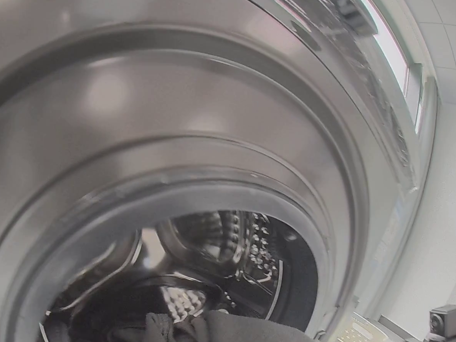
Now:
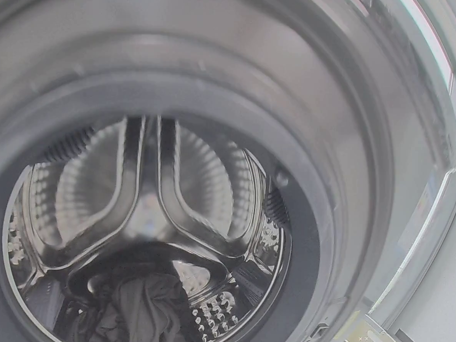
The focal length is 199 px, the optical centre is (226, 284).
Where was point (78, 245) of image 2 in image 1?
[81, 287]
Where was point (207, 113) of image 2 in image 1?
[251, 206]
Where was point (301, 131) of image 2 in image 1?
[308, 203]
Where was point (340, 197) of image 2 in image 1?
[331, 240]
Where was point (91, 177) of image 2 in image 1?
hidden
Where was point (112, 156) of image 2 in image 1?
hidden
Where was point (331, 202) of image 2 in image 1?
[325, 245]
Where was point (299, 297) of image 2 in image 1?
[302, 314]
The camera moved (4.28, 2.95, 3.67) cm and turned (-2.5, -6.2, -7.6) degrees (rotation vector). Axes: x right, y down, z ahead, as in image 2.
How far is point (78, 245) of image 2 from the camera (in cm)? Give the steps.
In image 1: (81, 287)
Lens distortion: too large to triangulate
Depth ≈ 33.5 cm
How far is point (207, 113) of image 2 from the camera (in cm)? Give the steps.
In image 1: (251, 206)
Lens distortion: too large to triangulate
Depth ≈ 7.5 cm
